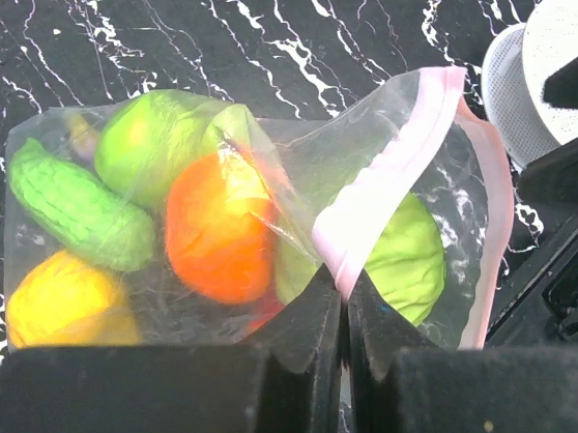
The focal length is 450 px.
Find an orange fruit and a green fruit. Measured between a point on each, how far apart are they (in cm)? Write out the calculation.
Orange fruit: at (220, 204), depth ≈ 22.6 cm
Green fruit: at (104, 228), depth ≈ 25.5 cm
Difference in the image plane ≈ 7.6 cm
Depth difference = 25.5 − 22.6 = 2.9 cm
Distance = √(difference in the image plane² + depth difference²) = √(7.6² + 2.9²) = 8.1 cm
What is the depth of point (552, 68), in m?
0.45
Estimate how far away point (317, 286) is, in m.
0.12
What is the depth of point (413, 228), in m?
0.22
